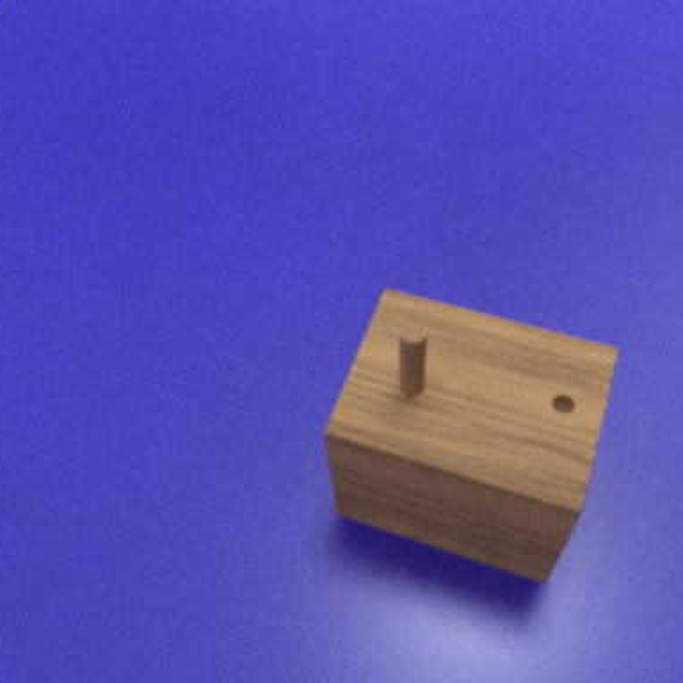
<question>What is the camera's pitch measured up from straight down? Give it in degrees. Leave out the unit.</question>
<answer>33</answer>
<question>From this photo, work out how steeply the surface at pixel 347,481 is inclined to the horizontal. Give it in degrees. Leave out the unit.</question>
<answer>90</answer>
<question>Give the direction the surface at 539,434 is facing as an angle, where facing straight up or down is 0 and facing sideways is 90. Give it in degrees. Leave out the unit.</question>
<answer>0</answer>
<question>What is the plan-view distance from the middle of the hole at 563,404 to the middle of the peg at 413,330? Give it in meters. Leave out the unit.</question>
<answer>0.05</answer>
